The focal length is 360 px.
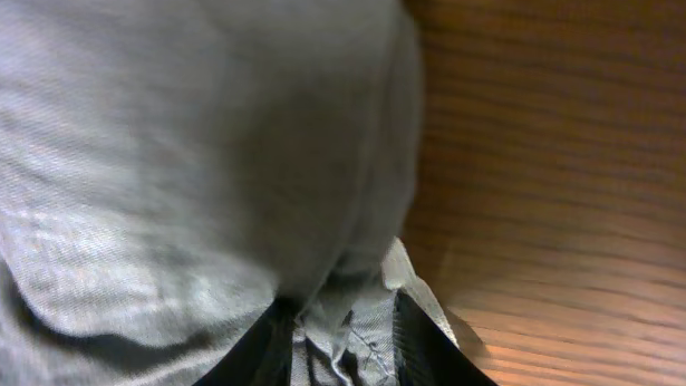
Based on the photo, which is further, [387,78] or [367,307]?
[367,307]

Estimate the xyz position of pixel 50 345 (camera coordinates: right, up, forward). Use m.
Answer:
(-0.089, -0.047, 0.109)

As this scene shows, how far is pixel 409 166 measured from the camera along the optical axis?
0.08 metres

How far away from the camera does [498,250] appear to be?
0.283ft

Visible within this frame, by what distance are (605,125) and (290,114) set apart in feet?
0.21

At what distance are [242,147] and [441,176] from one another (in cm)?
4.5

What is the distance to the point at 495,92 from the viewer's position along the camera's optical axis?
0.241 feet

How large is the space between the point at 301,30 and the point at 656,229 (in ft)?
0.29

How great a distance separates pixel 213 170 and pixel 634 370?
123mm

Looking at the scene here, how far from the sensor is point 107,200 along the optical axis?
3.49 inches

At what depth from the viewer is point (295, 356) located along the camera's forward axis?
0.10 m

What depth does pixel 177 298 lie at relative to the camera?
99mm

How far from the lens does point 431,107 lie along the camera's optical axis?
76 mm

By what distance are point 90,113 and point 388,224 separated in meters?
0.07

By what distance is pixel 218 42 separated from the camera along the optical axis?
7.2 cm

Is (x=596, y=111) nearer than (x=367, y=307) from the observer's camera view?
Yes

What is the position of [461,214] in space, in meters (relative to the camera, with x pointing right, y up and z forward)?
(0.027, -0.005, 0.084)

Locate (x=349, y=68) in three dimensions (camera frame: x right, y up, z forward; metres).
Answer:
(0.001, 0.025, 0.072)

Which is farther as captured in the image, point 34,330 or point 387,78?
point 34,330

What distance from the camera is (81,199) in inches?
3.50
